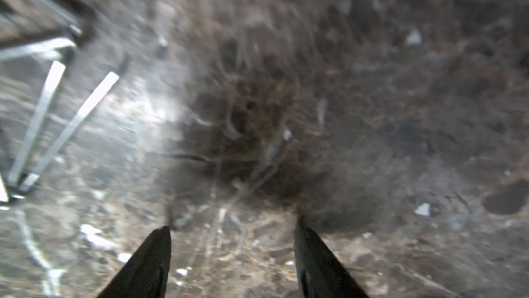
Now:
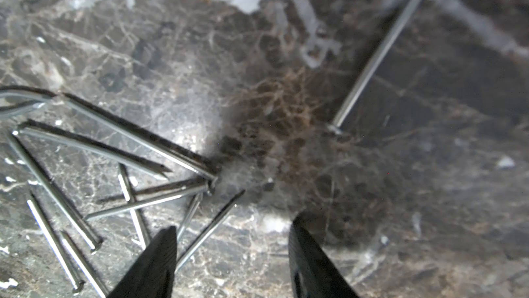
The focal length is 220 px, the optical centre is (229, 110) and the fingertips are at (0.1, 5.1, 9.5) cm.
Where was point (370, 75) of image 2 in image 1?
out of view
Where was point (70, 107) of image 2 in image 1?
out of view
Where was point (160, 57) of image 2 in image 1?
out of view
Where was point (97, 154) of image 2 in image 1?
out of view
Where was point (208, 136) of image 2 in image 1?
out of view
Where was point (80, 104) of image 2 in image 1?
out of view
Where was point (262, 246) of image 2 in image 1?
[151, 143]
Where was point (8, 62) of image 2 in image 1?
out of view
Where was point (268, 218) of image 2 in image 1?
[160, 102]
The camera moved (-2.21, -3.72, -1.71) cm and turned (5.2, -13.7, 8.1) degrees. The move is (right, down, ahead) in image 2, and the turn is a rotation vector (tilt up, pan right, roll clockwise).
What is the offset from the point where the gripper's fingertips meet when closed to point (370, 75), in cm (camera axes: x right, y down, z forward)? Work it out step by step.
Match in image 1: out of view, so can't triangulate
Depth by eye ≈ 6.7 cm
Right of the camera = (x − centre x) × depth / focal length = (370 − 229) × 6.7 / 220 = 4.3 cm
Down from the camera = (y − centre y) × depth / focal length = (75 − 110) × 6.7 / 220 = -1.1 cm
Offset = (right, down, depth) − fingertips = (4.3, -1.1, 6.7) − (0.1, 5.1, 9.5) = (4.2, -6.2, -2.8) cm
Between the fingers? no
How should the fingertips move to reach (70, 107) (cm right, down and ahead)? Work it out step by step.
Match in image 1: out of view, so can't triangulate
Depth by eye ≈ 9.6 cm
Right of the camera = (x − centre x) × depth / focal length = (70 − 229) × 9.6 / 220 = -6.9 cm
Down from the camera = (y − centre y) × depth / focal length = (107 − 110) × 9.6 / 220 = -0.1 cm
Offset = (right, down, depth) − fingertips = (-6.9, -0.1, 9.6) − (0.1, 5.1, 9.5) = (-7.0, -5.2, 0.1) cm
Between the fingers? no
